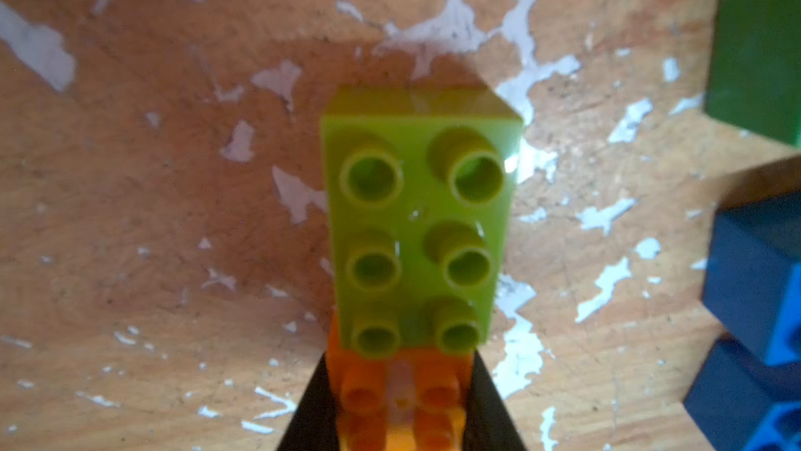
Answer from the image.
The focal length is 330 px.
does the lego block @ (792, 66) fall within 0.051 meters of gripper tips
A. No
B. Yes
A.

